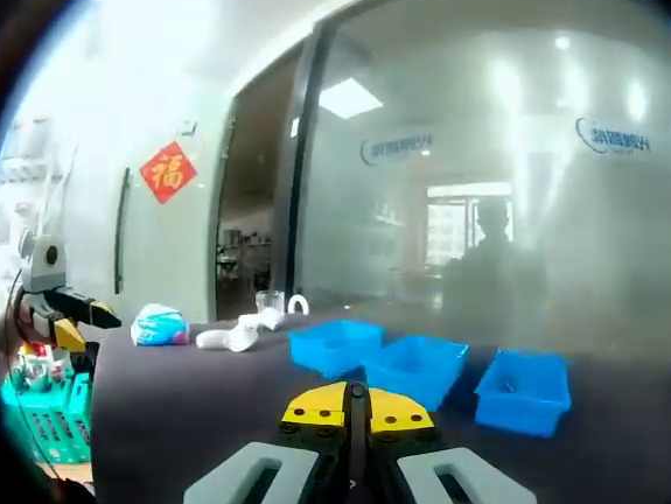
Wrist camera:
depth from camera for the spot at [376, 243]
Approx. 70.5 centimetres

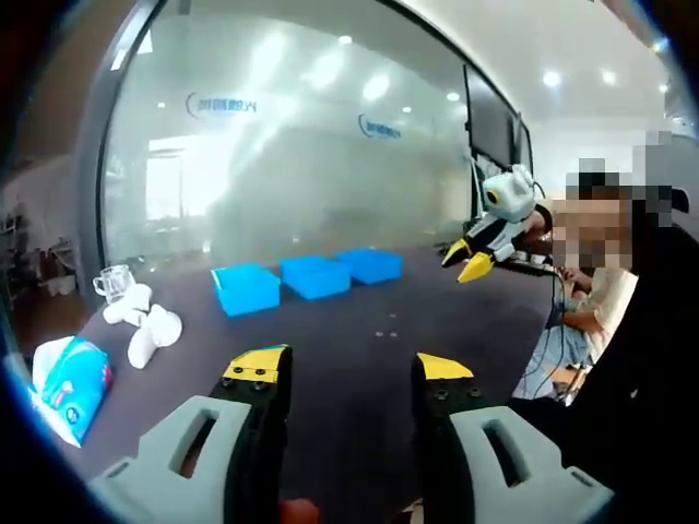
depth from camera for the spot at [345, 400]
Approx. 21.1 centimetres

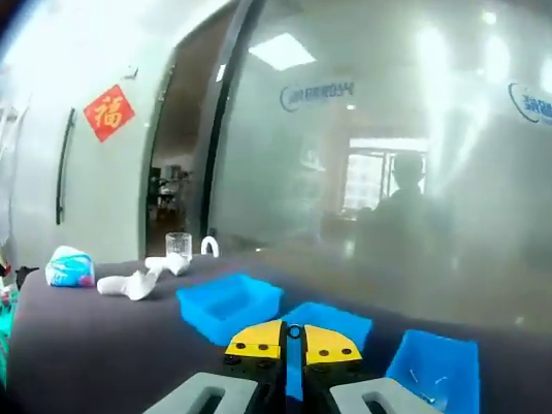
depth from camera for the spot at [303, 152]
Approx. 57.1 centimetres

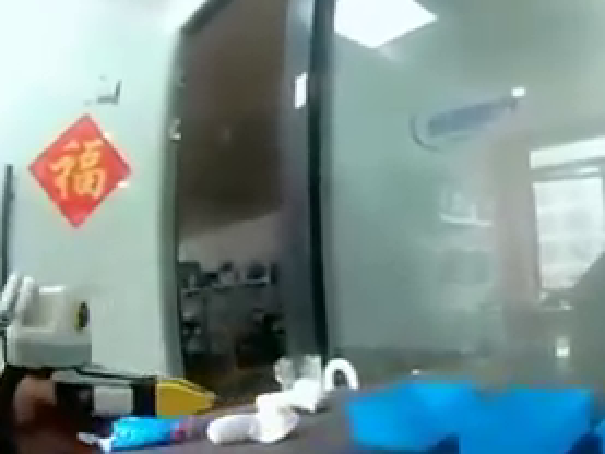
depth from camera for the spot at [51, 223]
Approx. 162.0 centimetres

